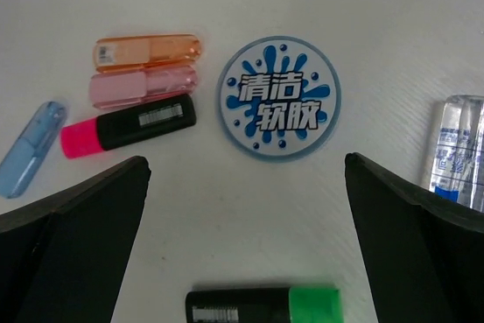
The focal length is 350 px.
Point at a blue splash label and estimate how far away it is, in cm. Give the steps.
Position in the image: (278, 86)
Edges: (278, 36), (278, 160)
Size in pixels = 160 - 36 = 124 px
True size ≈ 6.3 cm
Distance from the camera = focal length · true size / size in pixels = 350 · 6.3 / 124 = 17.8 cm
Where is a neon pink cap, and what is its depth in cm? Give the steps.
Position in the image: (78, 136)
Edges: (76, 123), (84, 155)
Size in pixels = √((84 - 76)² + (155 - 123)²) = 33 px
True size ≈ 2.5 cm
Distance from the camera = focal length · true size / size in pixels = 350 · 2.5 / 33 = 26.5 cm
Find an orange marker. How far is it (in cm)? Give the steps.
Position in the image: (115, 53)
Edges: (145, 36), (148, 66)
Size in pixels = √((148 - 145)² + (66 - 36)²) = 30 px
True size ≈ 2.3 cm
Distance from the camera = focal length · true size / size in pixels = 350 · 2.3 / 30 = 26.8 cm
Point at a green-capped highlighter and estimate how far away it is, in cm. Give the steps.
Position in the image: (292, 305)
Edges: (185, 305), (340, 305)
Size in pixels = 340 - 185 = 155 px
True size ≈ 10.3 cm
Distance from the camera = focal length · true size / size in pixels = 350 · 10.3 / 155 = 23.3 cm
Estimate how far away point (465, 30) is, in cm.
22.3
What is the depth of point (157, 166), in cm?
25.9
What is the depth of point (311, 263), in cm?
23.0
